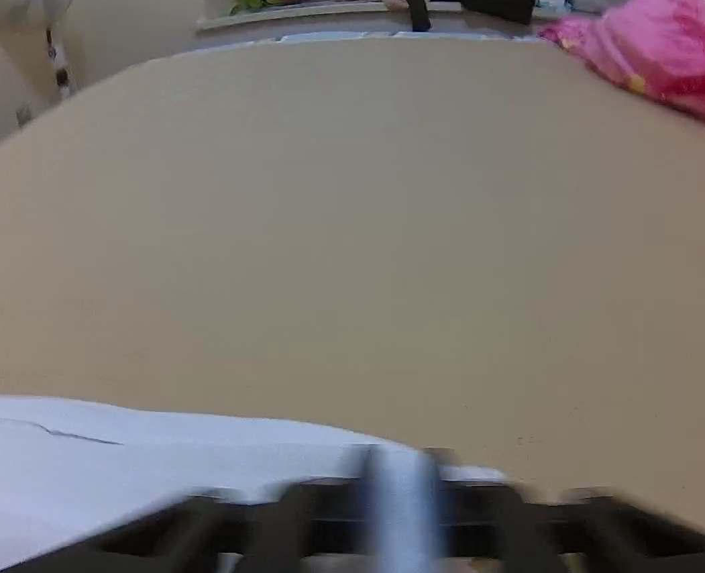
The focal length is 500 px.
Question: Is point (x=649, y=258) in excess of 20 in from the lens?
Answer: nope

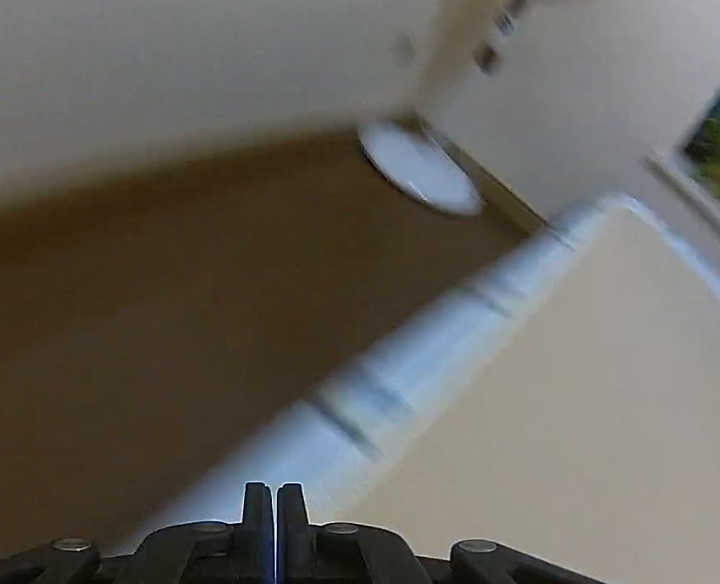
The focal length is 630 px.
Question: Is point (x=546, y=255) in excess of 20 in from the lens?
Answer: yep

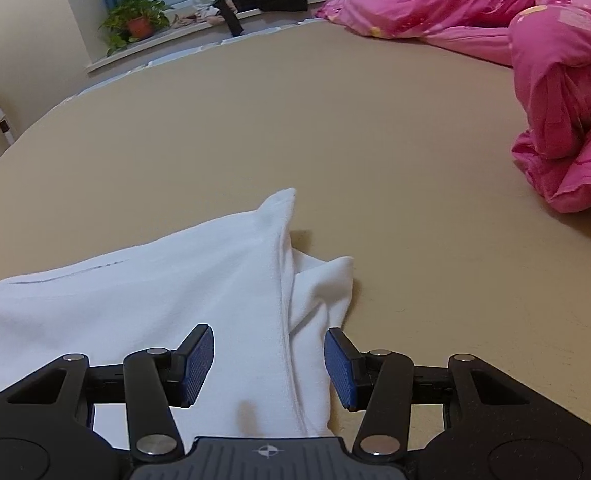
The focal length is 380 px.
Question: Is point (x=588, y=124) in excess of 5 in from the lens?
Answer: yep

